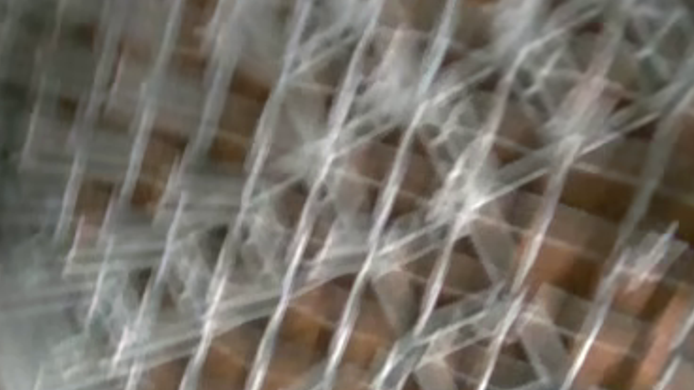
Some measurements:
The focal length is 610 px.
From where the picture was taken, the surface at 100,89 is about 37.0 centimeters away.
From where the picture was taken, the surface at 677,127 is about 28.3 centimeters away.
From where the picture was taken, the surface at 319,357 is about 33.3 centimeters away.
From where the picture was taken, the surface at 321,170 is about 32.8 centimeters away.
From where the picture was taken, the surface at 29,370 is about 35.7 centimeters away.
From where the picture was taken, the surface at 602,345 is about 29.1 centimeters away.
